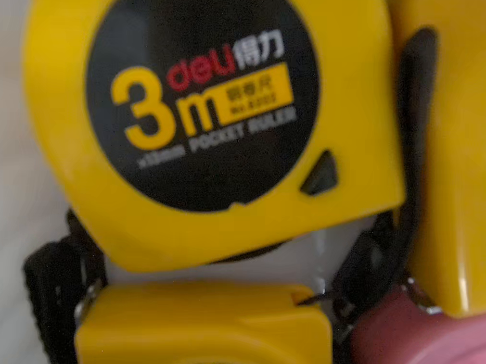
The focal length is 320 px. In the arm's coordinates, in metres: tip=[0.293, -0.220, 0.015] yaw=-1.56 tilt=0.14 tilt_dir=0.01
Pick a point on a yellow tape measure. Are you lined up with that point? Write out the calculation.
Yellow tape measure: at (202, 326)
Where the gripper would land: (214, 360)
Offset right in the image ≈ -0.003 m
Offset up in the image ≈ 0.029 m
Image right, in the arm's axes = (cos(yaw), sin(yaw)) = (cos(-1.56), sin(-1.56)) = (0.011, -1.000)
Image up, in the arm's axes = (-sin(yaw), cos(yaw)) = (1.000, 0.011)
Move = offset right × image right + offset up × image up = -0.003 × (0.011, -1.000) + 0.029 × (1.000, 0.011) = (0.029, 0.003) m
New position = tip + move = (0.293, -0.220) + (0.029, 0.003) = (0.322, -0.217) m
Length of the move = √(0.029² + 0.003²) = 0.029 m
Lined up (within 0.02 m)? 0.029 ≥ 0.02, so no
